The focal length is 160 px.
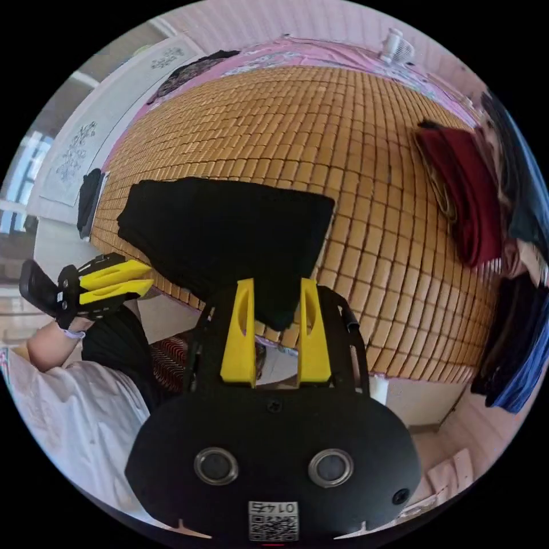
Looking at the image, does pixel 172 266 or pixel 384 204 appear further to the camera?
pixel 172 266

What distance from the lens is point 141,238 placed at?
1.050ft

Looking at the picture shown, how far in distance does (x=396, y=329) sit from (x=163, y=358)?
0.639 m

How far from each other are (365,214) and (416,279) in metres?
0.132

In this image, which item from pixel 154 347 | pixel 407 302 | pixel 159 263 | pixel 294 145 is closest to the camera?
pixel 407 302

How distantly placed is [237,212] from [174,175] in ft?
0.868

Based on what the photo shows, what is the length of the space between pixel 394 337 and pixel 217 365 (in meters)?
0.261

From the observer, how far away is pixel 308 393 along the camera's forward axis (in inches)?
1.86

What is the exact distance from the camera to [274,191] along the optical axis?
0.806ft

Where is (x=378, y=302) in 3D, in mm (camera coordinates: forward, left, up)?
(212, -154, -34)

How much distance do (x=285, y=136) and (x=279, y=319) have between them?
1.186ft

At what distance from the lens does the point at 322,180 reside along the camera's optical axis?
236mm

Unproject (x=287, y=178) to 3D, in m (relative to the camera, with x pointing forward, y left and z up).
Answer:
(0.249, -0.020, 0.178)

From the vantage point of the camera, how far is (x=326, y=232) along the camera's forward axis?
23.0 cm

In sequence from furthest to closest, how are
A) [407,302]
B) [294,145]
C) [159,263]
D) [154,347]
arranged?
[154,347], [159,263], [294,145], [407,302]

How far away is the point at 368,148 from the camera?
21.7 centimetres

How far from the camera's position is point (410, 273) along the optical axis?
7.85 inches

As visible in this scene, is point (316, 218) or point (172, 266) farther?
point (172, 266)

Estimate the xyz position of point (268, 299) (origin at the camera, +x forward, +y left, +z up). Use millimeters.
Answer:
(239, 12, -30)

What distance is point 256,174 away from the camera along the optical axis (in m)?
0.265

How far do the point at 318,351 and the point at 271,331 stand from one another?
0.632ft

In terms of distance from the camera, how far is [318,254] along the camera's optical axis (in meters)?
0.230
